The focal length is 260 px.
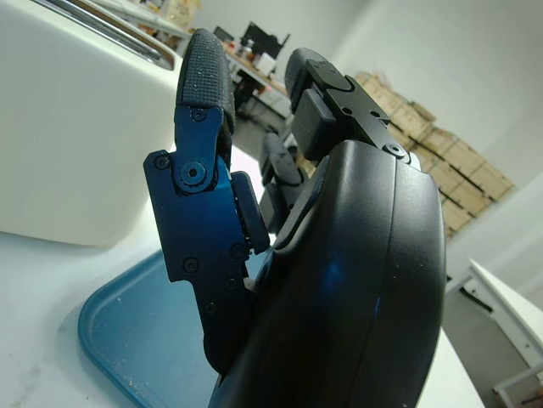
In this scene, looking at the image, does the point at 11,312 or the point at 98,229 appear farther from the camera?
the point at 98,229

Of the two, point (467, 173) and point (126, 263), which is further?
point (467, 173)

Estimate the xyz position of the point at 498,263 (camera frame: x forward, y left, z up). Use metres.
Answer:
(3.001, -2.794, -0.750)

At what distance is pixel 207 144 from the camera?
0.231ft

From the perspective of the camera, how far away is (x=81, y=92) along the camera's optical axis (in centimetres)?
14.3

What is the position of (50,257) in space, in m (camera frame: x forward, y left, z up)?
(0.198, 0.167, -0.045)

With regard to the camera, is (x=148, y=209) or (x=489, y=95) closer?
(x=148, y=209)

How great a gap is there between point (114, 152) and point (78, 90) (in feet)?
0.14

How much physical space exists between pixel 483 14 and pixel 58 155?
4067 millimetres

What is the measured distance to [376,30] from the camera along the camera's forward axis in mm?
3104

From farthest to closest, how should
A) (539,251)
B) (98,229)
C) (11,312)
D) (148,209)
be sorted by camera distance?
(539,251) → (148,209) → (98,229) → (11,312)

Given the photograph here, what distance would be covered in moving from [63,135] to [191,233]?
0.14 metres

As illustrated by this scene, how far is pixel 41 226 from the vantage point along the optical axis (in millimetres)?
191

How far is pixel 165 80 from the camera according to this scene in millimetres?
155

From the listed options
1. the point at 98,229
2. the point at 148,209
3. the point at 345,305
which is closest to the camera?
the point at 345,305

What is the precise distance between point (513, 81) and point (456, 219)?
1.64 m

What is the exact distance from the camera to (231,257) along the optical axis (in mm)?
71

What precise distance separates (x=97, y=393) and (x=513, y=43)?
13.586ft

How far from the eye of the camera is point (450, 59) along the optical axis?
2920 millimetres

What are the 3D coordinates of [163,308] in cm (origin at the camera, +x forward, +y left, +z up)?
(22.0, 8.7, -9.2)

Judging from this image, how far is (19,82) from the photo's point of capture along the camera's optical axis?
0.429 feet

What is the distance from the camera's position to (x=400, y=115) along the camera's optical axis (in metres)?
2.94

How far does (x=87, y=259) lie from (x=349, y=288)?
233mm
